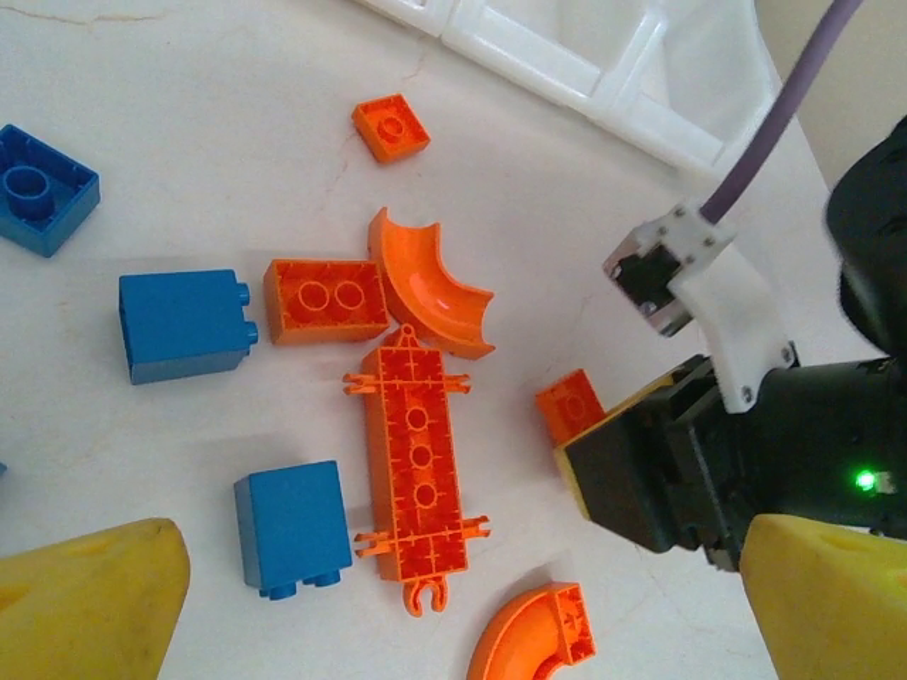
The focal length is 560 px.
Question: Which way should the wrist camera pan, right or left, to bring the blue brick at pixel (48, 191) to the middle of the image?
Answer: Left.

Question: In which direction, right or left, would the blue brick at pixel (48, 191) travel across the frame if it were taken away from the middle?
Answer: Left.

